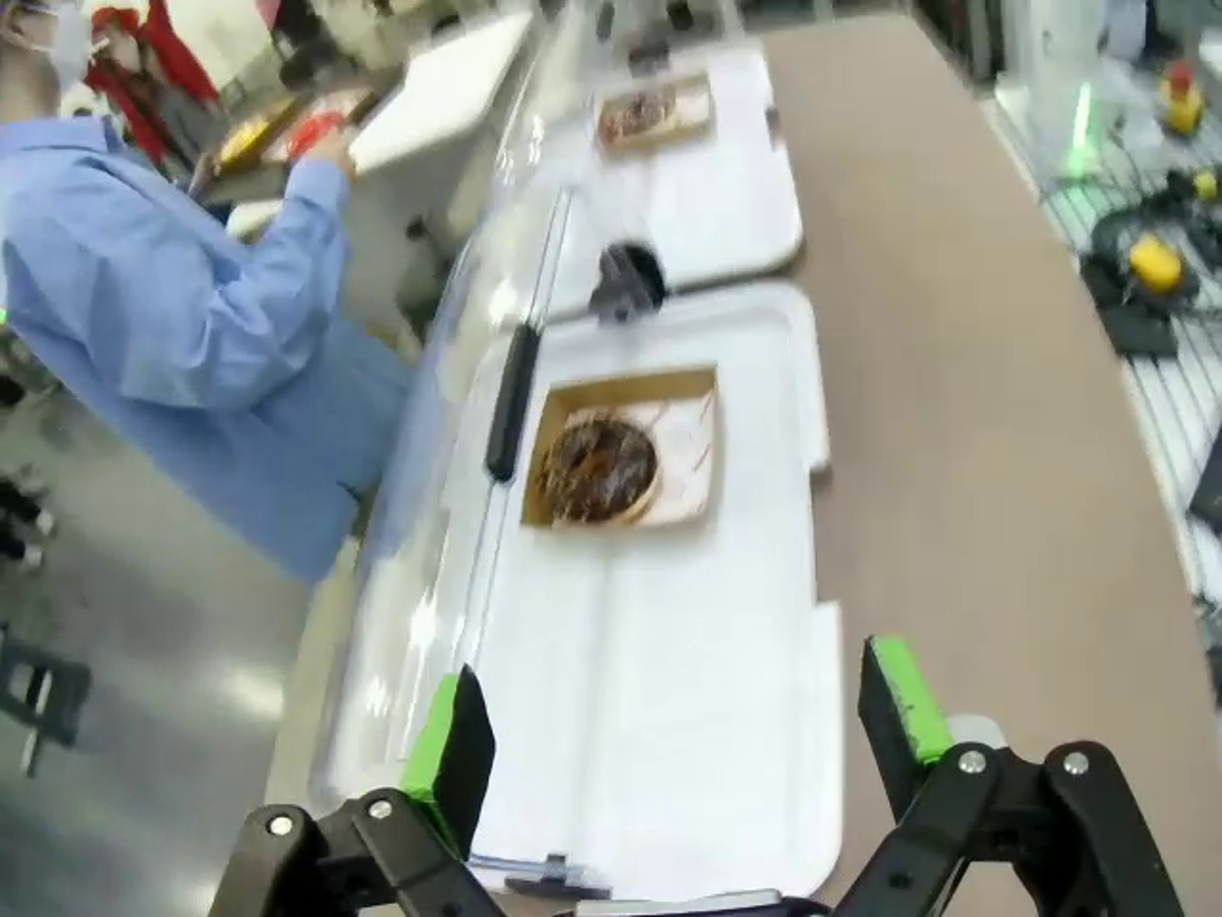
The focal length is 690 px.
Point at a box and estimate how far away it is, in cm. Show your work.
Location: (673, 405)
Endpoints: (533, 447), (716, 447)
Apparent span = 716 - 533 = 183 px
Actual span ~ 14.6 cm
Depth = focal length * actual span / apparent span = 690 * 14.6 / 183 = 55.0 cm
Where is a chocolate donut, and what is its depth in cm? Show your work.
Location: (600, 467)
Endpoints: (541, 469), (657, 469)
Apparent span = 657 - 541 = 116 px
Actual span ~ 9.0 cm
Depth = focal length * actual span / apparent span = 690 * 9.0 / 116 = 53.5 cm
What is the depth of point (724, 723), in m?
0.40
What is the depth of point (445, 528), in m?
0.31
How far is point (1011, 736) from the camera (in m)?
0.34
